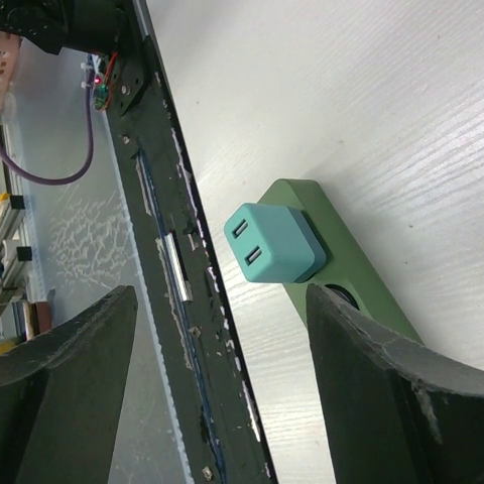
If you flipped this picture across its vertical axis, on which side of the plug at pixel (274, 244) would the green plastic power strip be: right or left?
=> left
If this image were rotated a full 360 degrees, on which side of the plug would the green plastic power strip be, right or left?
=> right
